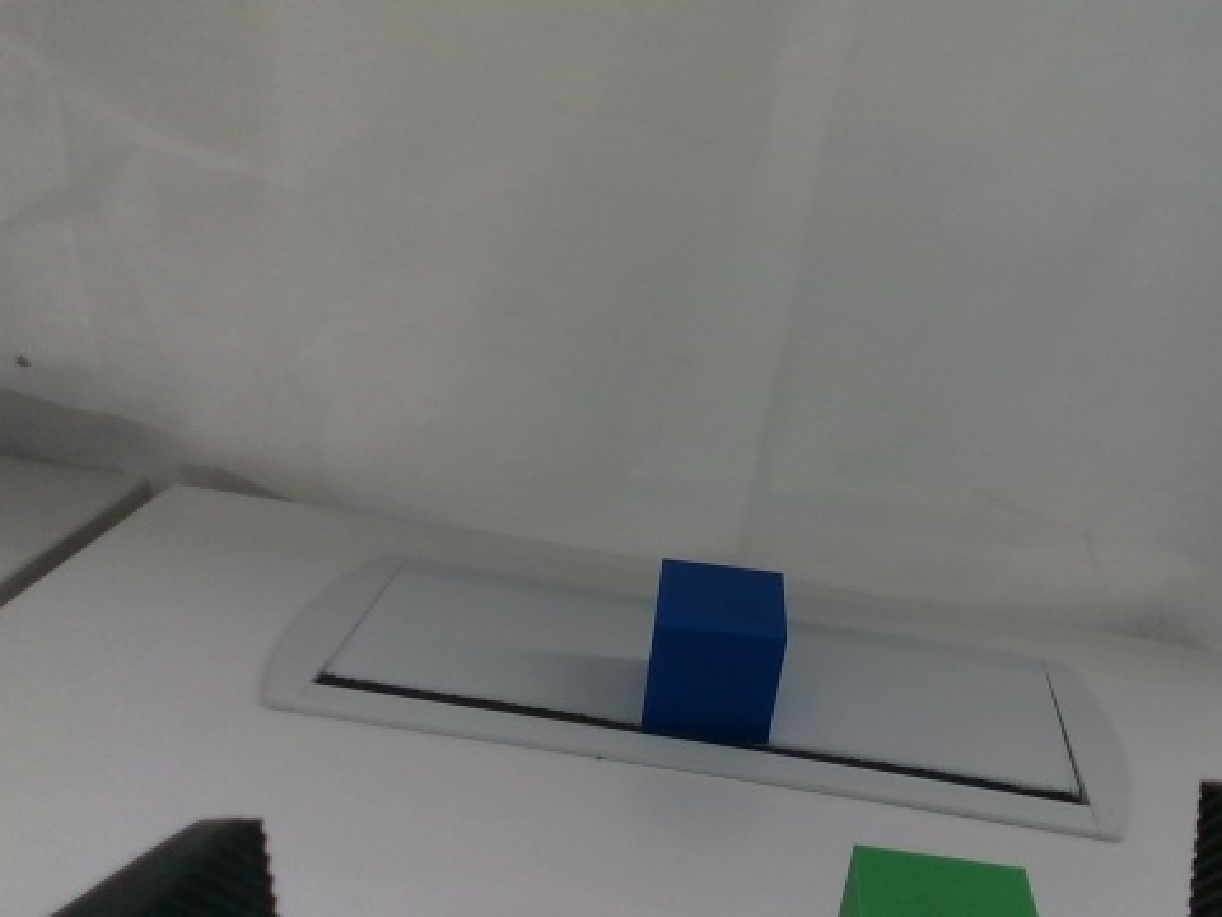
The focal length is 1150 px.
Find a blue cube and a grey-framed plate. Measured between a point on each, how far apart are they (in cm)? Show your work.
Blue cube: at (716, 648), depth ~ 40.7 cm
Grey-framed plate: at (462, 668), depth ~ 44.3 cm
Gap across the image ~ 10.0 cm
Depth gap = 44.3 - 40.7 = 3.6 cm
Distance = sqrt(gap across the image**2 + depth gap**2) = sqrt(10.0**2 + 3.6**2) = 10.6 cm
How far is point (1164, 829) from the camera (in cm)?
41.6
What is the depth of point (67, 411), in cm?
56.4
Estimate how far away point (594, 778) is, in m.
0.395
